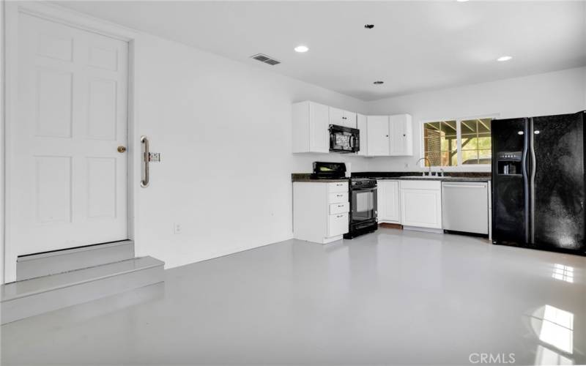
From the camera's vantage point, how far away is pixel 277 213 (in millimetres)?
4828

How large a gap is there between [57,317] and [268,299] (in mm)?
1522

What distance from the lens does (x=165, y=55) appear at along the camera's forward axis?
11.6 feet

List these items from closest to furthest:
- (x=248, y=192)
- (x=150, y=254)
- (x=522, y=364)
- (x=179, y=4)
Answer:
(x=522, y=364), (x=179, y=4), (x=150, y=254), (x=248, y=192)

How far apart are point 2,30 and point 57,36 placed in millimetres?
395

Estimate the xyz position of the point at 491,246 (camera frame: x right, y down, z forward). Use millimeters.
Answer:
(2681, 854, 4406)

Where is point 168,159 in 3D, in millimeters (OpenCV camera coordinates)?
(-1353, -250, 3541)

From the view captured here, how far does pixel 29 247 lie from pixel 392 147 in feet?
18.1

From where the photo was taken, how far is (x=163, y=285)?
2992 millimetres

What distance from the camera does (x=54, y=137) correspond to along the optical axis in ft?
9.47

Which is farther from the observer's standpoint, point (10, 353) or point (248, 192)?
point (248, 192)

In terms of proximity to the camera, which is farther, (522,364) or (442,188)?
(442,188)

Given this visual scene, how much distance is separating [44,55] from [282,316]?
2976mm

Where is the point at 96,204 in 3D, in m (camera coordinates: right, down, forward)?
(-1.90, 0.21, 3.16)

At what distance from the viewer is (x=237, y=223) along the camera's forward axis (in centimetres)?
423

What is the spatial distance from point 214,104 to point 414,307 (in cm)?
307

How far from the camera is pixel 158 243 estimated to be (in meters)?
3.46

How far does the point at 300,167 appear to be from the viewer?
5242mm

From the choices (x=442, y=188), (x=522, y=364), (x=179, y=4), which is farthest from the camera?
(x=442, y=188)

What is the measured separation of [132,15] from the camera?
3.03 metres

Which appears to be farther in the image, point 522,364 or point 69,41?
point 69,41

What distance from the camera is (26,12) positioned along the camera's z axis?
2.73 metres

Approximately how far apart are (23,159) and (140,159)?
3.03ft
